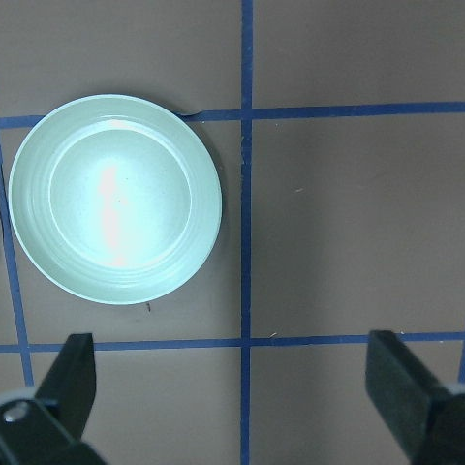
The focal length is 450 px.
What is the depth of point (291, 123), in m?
0.421
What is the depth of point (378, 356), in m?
0.135
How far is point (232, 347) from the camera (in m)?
0.485
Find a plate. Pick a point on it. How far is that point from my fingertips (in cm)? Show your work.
Where the fingertips would meet: at (230, 341), depth ≈ 15.9 cm
Plate: at (115, 196), depth ≈ 43.5 cm
Ahead = object depth - fingertip depth = 43.5 - 15.9 = 27.6 cm
Right of the fingertips ≈ -9.0 cm
Down from the fingertips ≈ -7.3 cm
Total distance = √(ahead² + right² + down²) = √(27.6² + (-9.0)² + (-7.3)²) = 29.9 cm
